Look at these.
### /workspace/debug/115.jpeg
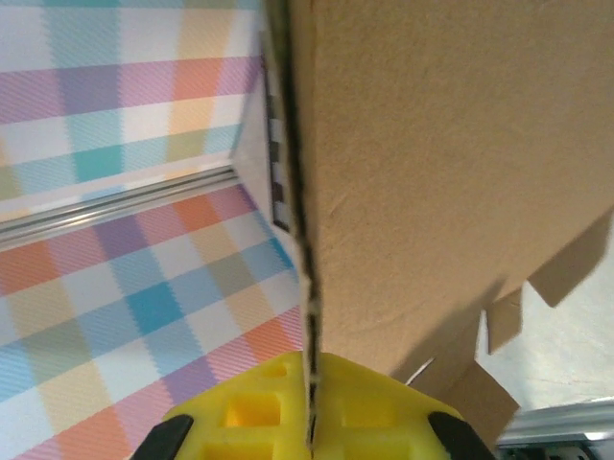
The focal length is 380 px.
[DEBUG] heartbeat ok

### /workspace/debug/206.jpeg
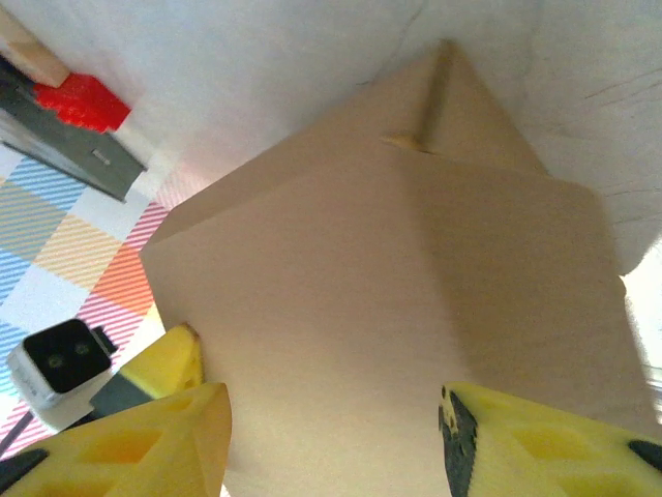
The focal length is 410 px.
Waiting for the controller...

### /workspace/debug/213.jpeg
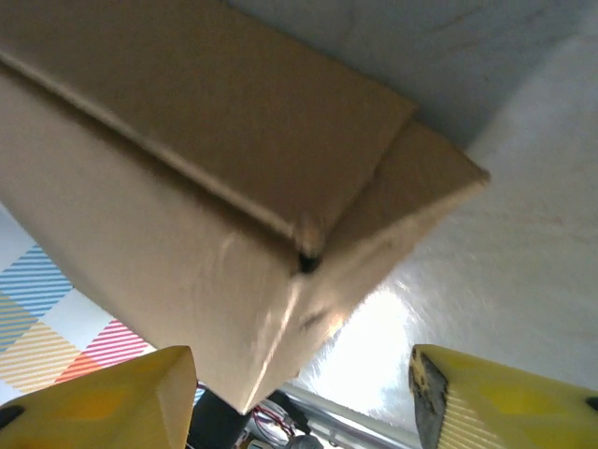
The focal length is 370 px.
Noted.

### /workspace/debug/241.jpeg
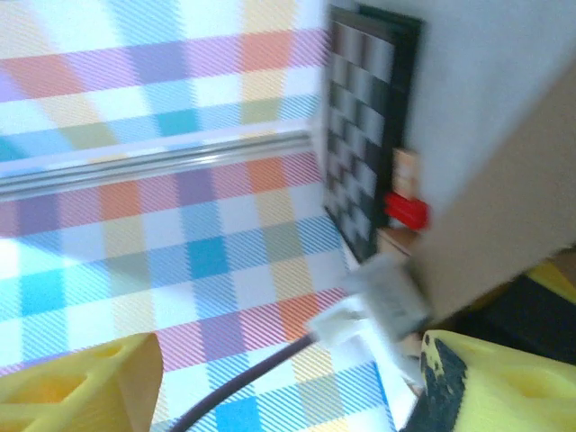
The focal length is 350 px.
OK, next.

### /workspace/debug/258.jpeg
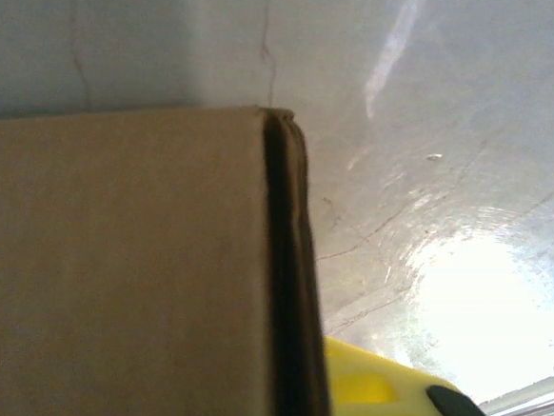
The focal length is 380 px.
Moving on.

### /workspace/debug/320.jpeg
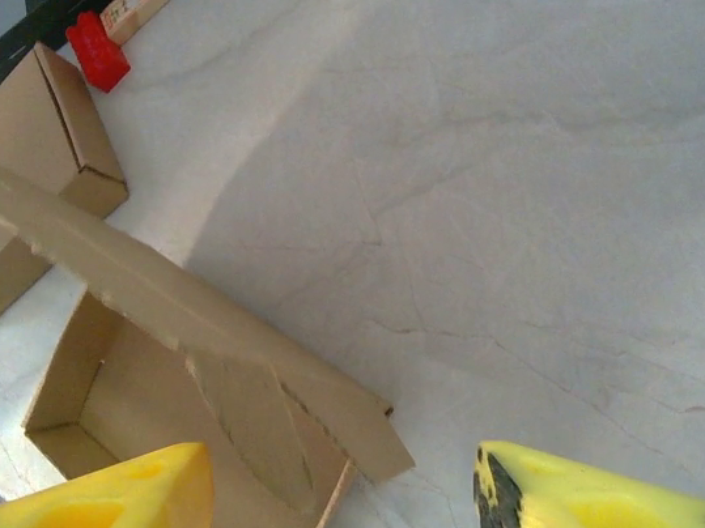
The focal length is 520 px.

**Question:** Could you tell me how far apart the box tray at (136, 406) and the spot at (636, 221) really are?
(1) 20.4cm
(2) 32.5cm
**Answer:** 2

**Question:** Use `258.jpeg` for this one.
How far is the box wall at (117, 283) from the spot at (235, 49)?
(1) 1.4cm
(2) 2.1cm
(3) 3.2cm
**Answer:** 3

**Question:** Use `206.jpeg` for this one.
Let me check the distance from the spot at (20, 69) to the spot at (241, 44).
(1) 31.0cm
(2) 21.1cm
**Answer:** 2

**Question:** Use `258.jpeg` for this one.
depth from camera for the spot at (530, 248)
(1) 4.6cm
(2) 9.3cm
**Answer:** 2

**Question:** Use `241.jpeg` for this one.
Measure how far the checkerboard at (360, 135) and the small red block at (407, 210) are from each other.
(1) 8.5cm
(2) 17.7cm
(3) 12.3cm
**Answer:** 3

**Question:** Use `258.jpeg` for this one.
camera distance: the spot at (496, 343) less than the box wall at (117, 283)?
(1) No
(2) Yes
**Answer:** 1

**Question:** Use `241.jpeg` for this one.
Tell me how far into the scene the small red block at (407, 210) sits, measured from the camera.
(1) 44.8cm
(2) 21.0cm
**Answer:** 1

